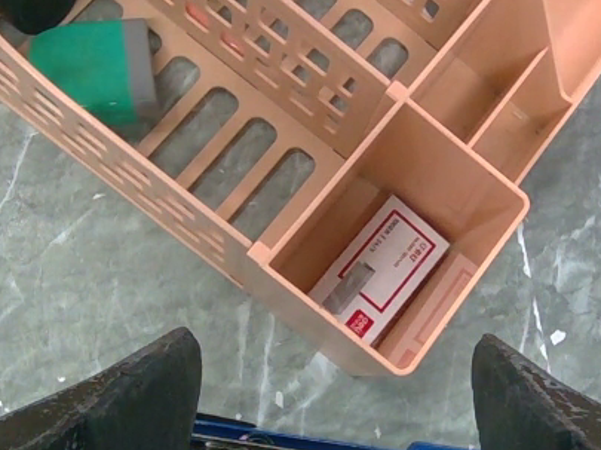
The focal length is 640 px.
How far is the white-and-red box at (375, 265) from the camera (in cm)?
30.0
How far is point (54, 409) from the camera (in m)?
0.095
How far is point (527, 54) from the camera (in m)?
0.293
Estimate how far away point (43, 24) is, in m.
0.285
